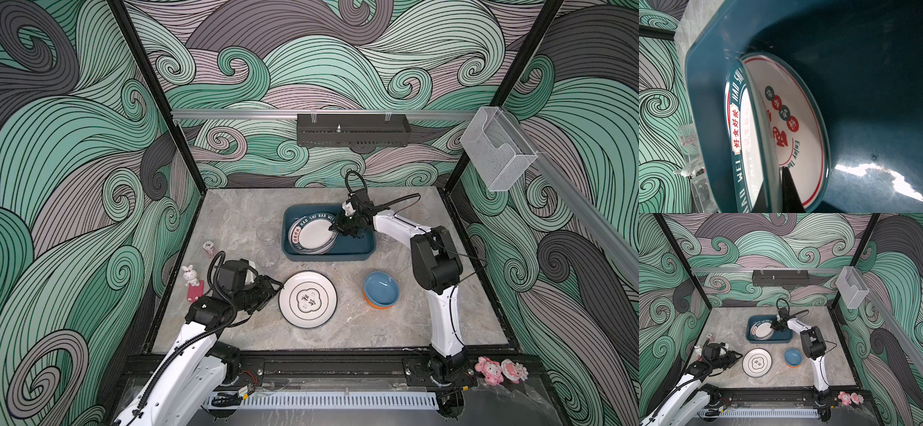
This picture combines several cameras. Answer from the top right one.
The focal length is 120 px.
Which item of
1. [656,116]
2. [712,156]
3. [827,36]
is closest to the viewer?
[827,36]

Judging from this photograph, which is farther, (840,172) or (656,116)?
(656,116)

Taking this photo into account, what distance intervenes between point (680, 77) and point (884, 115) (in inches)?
27.89

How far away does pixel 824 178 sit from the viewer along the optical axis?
106 millimetres

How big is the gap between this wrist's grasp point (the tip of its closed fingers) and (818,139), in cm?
4.3

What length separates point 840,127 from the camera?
11.6 cm

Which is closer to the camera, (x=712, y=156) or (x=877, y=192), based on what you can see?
(x=877, y=192)

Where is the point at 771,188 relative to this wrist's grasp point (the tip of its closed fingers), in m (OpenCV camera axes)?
(-0.001, -0.009, -0.032)

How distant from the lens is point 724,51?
14.8cm

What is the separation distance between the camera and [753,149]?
0.18 meters

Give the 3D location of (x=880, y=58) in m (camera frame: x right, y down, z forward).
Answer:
(0.071, -0.033, 0.088)

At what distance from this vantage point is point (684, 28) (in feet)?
1.20

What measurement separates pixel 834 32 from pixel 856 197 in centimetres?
14.5

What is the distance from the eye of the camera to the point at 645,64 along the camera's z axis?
1.479ft

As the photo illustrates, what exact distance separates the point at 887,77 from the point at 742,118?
16.8 cm

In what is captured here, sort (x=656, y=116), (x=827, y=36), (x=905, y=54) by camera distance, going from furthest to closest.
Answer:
1. (x=656, y=116)
2. (x=827, y=36)
3. (x=905, y=54)

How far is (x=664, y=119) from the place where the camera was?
1.628 ft

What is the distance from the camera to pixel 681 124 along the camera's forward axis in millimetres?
539

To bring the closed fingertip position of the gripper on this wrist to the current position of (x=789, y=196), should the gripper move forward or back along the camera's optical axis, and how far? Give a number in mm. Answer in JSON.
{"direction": "back", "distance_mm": 26}

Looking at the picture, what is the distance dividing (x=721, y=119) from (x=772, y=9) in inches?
7.93

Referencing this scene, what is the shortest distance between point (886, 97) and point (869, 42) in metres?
0.04

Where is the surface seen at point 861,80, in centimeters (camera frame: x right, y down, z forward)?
(6.4, -1.9, 9.7)

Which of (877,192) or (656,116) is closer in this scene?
(877,192)

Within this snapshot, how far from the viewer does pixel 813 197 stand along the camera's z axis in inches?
4.67

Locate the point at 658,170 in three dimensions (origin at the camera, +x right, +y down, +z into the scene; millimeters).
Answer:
(-511, 247, 485)

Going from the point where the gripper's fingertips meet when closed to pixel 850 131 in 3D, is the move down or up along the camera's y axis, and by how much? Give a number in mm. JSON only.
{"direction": "up", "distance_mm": 28}
